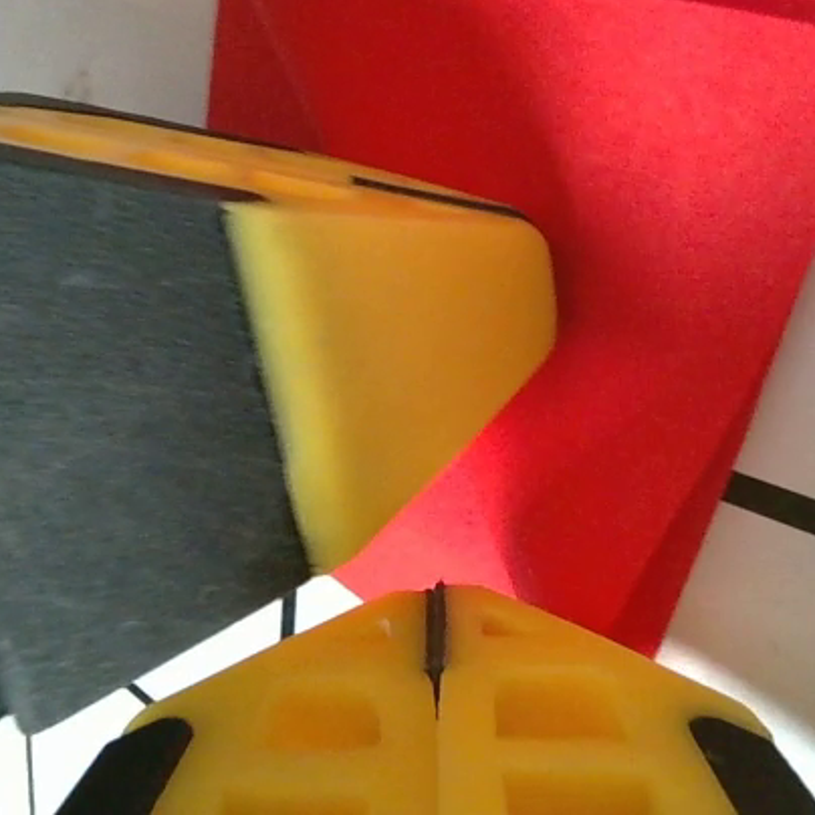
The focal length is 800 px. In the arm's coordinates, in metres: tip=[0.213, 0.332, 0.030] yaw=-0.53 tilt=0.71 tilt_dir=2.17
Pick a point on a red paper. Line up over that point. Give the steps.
Red paper: pixel (632, 47)
Spot straight below the gripper: (525, 569)
Offset right in the image ≈ 0.014 m
Offset up in the image ≈ 0.066 m
Image right, in the arm's axes = (cos(yaw), sin(yaw)) = (cos(-0.53), sin(-0.53)) = (0.863, -0.506)
Image up, in the arm's axes = (-sin(yaw), cos(yaw)) = (0.506, 0.863)
Move = offset right × image right + offset up × image up = 0.014 × (0.863, -0.506) + 0.066 × (0.506, 0.863) = (0.045, 0.050) m
Target = tip + move = (0.213, 0.332) + (0.045, 0.050) = (0.258, 0.382) m
Distance to move = √(0.045² + 0.050²) = 0.067 m
Already lined up (within 0.02 m)? 0.067 ≥ 0.02, so no
